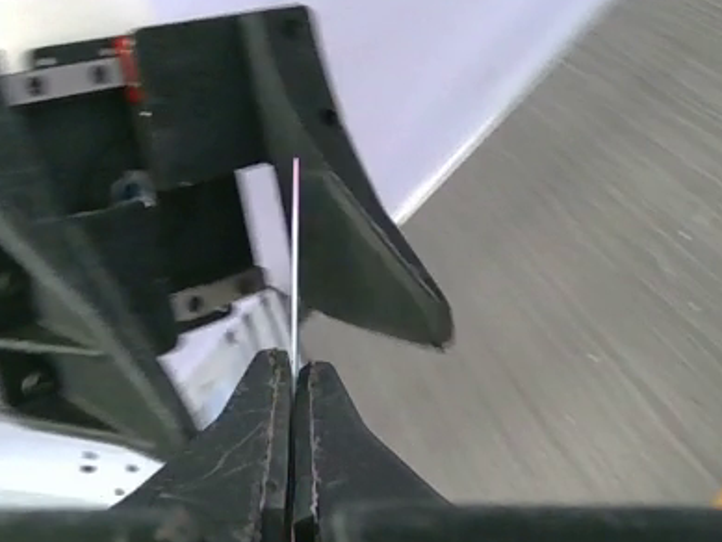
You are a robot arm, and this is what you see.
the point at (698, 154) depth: 0.580 metres.
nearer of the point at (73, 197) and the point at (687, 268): The point at (73, 197).
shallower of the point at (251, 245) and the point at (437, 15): The point at (251, 245).
